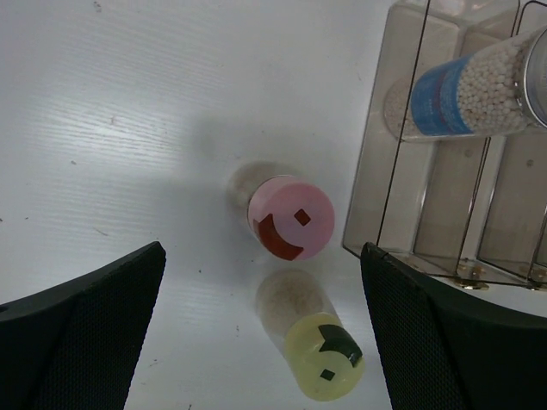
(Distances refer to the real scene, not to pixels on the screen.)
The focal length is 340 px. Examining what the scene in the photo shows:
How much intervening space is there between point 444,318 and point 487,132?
7.66 inches

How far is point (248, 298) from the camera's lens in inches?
12.20

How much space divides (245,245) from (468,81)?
0.676 ft

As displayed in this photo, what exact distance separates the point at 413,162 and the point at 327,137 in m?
0.091

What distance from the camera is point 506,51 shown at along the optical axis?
18.7cm

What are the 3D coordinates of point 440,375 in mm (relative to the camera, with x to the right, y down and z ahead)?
(37, 38, 75)

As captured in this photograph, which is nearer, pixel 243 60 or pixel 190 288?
pixel 243 60

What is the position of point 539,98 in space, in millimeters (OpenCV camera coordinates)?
(136, -54, 171)

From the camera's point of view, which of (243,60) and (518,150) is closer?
(243,60)

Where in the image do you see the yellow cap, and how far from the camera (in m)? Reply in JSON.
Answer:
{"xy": [324, 361], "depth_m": 0.214}

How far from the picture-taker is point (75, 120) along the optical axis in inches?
10.05

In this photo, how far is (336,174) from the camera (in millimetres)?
310

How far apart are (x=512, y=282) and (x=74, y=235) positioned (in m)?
0.374

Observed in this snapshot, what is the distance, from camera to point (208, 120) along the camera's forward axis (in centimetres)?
27.7

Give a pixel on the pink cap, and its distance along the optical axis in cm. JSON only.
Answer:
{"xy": [291, 217], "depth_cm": 19.3}

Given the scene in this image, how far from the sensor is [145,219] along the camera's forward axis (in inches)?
10.97

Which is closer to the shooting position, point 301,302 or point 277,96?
point 301,302

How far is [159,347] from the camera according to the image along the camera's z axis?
29.9 centimetres

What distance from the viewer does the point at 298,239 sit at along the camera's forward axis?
19.6 centimetres

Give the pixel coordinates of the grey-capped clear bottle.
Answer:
(468, 90)
